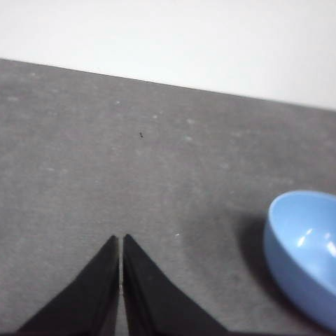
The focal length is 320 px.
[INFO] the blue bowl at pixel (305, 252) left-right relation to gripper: right
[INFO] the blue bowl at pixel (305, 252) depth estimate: 29.7 cm
